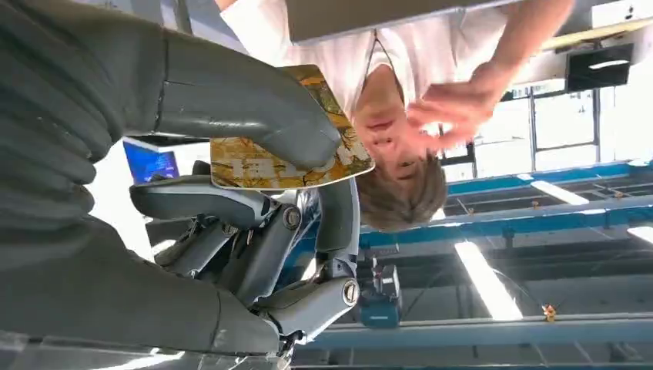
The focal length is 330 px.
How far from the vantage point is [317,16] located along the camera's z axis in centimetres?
26.0

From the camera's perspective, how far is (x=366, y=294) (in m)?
2.112

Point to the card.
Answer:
(262, 171)

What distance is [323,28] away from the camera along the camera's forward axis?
0.258 meters

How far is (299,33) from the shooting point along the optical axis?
0.859ft
